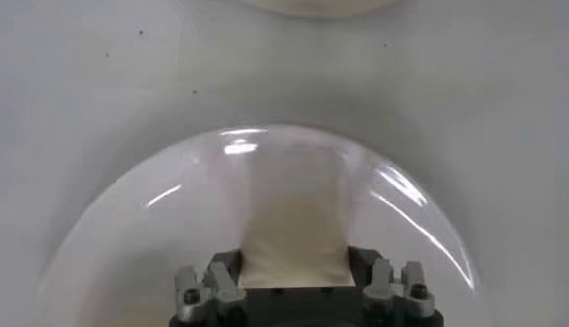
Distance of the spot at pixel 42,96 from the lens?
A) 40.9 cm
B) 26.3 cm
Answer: B) 26.3 cm
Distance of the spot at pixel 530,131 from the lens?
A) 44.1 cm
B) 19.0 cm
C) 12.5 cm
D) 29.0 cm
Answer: D) 29.0 cm
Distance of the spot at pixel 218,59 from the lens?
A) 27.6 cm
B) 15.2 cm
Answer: A) 27.6 cm
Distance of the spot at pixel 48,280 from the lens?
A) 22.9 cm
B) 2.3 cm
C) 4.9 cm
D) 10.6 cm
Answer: A) 22.9 cm
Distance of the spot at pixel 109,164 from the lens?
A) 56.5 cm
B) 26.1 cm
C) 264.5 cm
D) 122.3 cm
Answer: B) 26.1 cm
